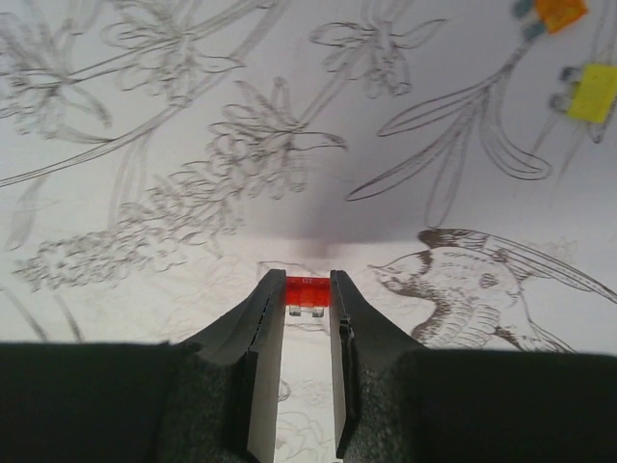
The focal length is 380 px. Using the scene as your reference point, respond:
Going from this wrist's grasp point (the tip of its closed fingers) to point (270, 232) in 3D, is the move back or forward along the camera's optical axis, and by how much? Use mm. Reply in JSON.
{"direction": "forward", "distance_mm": 19}

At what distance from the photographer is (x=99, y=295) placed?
0.611ft

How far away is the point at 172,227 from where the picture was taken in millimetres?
170

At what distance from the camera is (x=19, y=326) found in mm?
197

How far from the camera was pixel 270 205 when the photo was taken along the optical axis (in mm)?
163

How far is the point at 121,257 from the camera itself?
0.581ft

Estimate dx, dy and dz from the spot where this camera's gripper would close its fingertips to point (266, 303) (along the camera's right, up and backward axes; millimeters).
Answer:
(-7, -1, 44)

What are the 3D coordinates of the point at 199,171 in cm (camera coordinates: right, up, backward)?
(-4.7, 2.6, -15.9)

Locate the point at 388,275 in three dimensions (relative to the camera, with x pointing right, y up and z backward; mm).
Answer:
(35, -19, -172)

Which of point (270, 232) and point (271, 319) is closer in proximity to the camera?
point (271, 319)

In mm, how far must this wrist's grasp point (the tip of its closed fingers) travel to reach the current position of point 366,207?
43

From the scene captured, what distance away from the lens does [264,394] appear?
0.09 m

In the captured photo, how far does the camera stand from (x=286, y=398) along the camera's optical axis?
0.670ft

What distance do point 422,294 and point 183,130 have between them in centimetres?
12.7

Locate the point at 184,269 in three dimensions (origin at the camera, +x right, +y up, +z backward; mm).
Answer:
(-60, -17, -177)

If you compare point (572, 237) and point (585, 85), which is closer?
point (585, 85)

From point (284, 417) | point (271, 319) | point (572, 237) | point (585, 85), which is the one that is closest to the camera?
point (271, 319)

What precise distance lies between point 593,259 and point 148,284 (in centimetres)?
20.2

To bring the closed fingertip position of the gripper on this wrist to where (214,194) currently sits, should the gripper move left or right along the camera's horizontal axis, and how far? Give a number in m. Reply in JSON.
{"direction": "left", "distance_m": 0.036}

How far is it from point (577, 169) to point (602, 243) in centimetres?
3.7

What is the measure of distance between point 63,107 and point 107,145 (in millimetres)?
22

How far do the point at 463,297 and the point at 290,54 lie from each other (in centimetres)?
12.8

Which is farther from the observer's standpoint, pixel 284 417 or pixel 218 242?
pixel 284 417

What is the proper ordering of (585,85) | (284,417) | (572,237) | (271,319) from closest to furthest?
(271,319) < (585,85) < (572,237) < (284,417)

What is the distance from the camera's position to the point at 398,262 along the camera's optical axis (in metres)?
0.17

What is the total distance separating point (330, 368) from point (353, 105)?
129 mm

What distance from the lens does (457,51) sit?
136 millimetres
